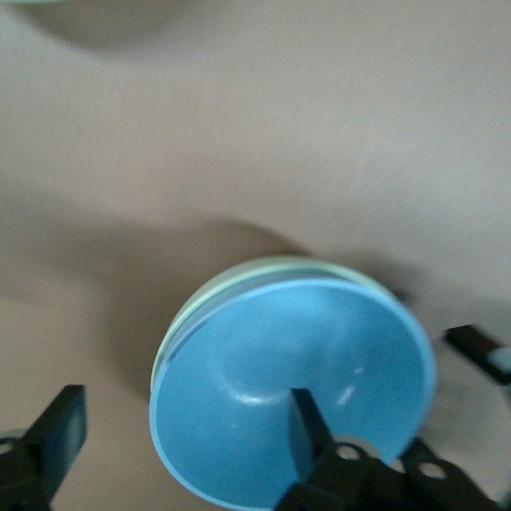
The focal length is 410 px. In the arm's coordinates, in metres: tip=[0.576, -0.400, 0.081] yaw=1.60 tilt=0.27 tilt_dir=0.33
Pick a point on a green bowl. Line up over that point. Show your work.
Green bowl: pixel (295, 268)
Where the gripper would land: (184, 336)
Offset right in the picture ≈ 0.051 m
Offset up in the picture ≈ 0.047 m
Picture right, in the arm's axes = (cos(yaw), sin(yaw)) = (cos(1.60), sin(1.60)) = (-0.029, 1.000)
Picture up, in the arm's axes = (-sin(yaw), cos(yaw)) = (-1.000, -0.029)
Move = offset right * picture right + offset up * picture up = 0.051 * (-0.029, 1.000) + 0.047 * (-1.000, -0.029) = (-0.048, 0.050) m
Target = tip + move = (0.576, -0.400) + (-0.048, 0.050) = (0.528, -0.350) m
Distance to move = sqrt((-0.048)^2 + 0.050^2) = 0.069 m
Lined up before moving (within 0.02 m)? 0.069 >= 0.02, so no
